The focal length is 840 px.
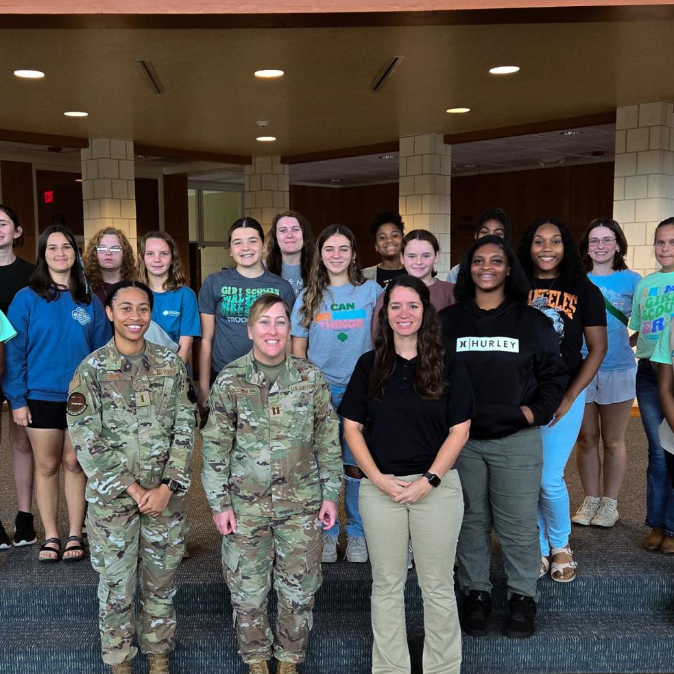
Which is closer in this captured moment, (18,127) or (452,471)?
(452,471)

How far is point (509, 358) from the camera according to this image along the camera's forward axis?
3270 millimetres

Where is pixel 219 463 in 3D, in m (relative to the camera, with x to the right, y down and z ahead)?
(-0.43, 0.46, 2.98)

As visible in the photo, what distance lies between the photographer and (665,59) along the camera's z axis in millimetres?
6770

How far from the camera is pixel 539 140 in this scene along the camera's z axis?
11232 millimetres

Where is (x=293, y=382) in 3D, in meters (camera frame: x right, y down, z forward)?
(-0.16, 0.16, 3.01)

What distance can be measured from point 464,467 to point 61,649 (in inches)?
72.5

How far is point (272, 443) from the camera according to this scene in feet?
9.69

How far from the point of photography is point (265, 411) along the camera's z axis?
2.96m

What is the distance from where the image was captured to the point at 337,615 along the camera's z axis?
3.71 metres

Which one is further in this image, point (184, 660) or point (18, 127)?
point (18, 127)

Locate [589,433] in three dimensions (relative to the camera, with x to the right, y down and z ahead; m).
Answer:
(1.34, 0.52, 4.53)

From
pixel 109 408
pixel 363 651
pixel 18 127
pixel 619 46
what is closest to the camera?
pixel 109 408

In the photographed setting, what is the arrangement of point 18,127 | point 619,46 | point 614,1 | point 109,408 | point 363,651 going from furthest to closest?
point 18,127, point 619,46, point 614,1, point 363,651, point 109,408

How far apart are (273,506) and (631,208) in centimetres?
684

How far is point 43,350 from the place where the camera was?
149 inches

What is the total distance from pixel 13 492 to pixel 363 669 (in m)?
3.12

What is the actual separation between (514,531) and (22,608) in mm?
2182

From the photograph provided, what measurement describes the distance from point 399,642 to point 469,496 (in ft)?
2.08

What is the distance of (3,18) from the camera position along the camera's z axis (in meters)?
4.74

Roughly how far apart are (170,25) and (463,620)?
3.69 meters

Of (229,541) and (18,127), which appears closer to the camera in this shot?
(229,541)

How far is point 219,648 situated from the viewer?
3416 millimetres
